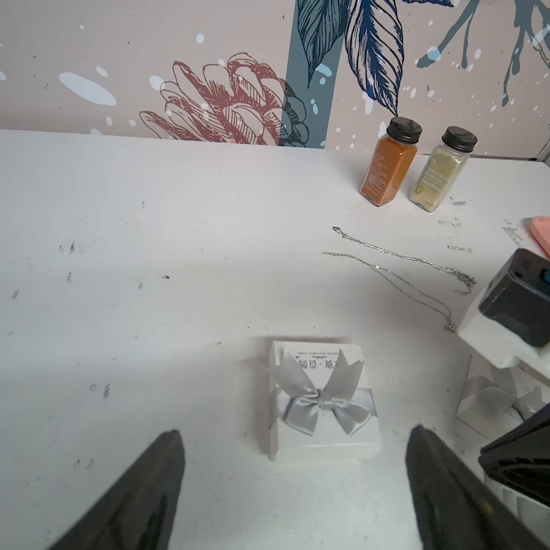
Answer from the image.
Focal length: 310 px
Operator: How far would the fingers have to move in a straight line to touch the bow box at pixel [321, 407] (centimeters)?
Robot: 12.5 cm.
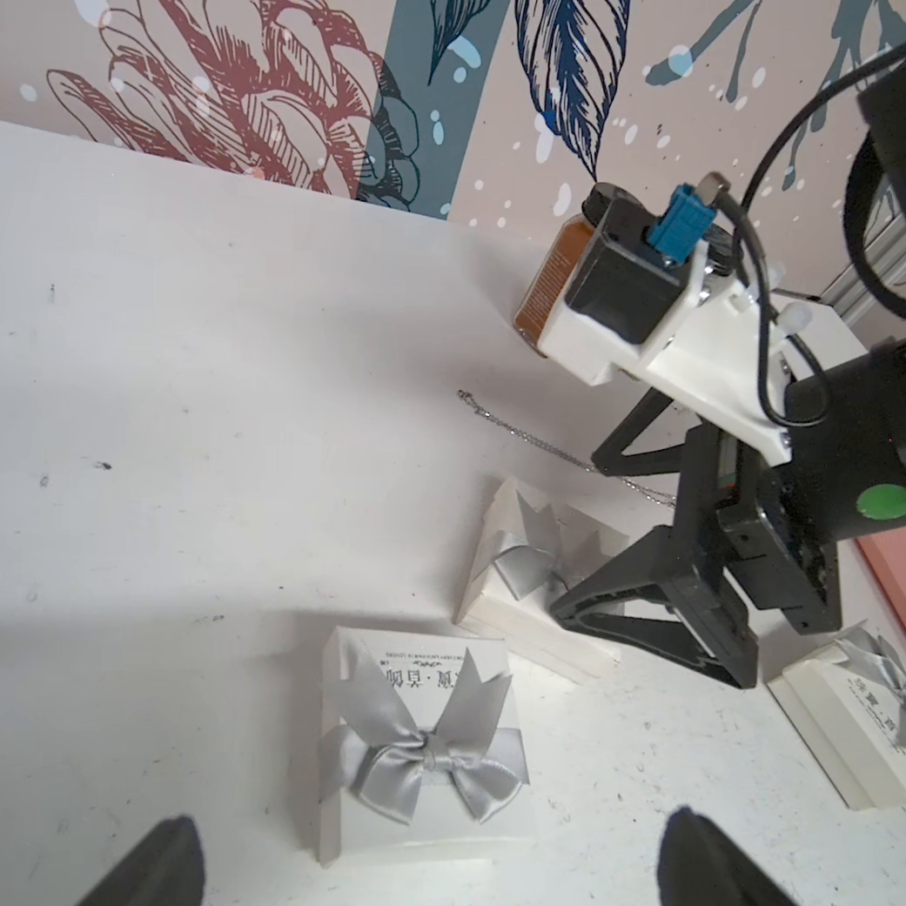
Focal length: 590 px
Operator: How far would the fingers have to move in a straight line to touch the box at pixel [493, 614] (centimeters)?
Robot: 17.9 cm.
